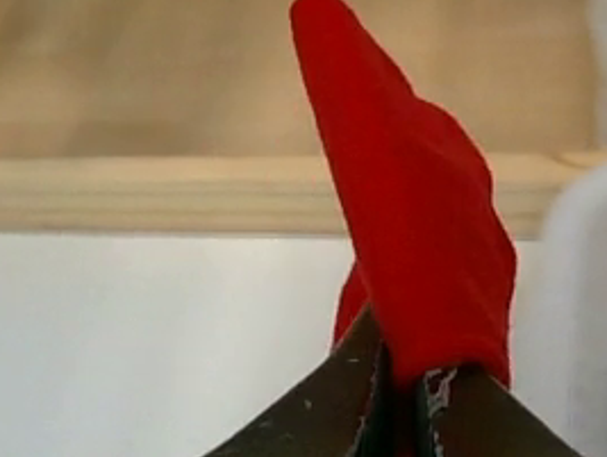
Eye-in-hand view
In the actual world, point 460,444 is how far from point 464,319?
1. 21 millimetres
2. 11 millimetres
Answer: 1
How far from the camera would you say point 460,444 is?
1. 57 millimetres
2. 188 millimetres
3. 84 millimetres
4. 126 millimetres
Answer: 3
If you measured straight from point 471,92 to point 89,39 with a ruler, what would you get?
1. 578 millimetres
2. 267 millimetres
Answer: 2
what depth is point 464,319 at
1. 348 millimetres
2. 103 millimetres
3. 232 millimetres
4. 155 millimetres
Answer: 2
